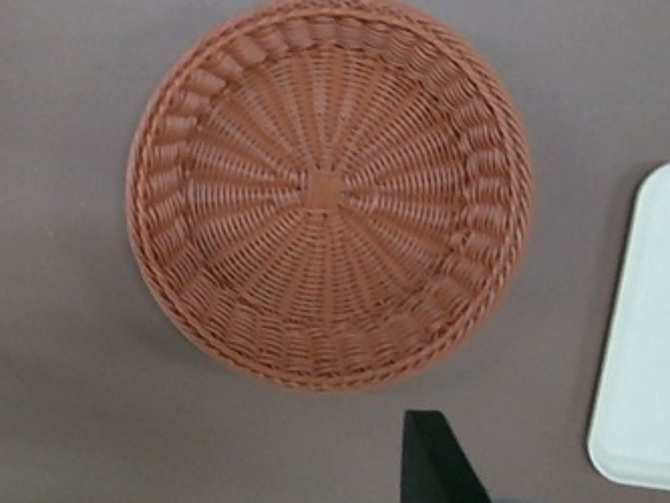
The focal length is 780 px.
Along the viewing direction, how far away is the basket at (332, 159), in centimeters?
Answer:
60.1
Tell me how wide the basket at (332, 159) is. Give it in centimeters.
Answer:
28.8
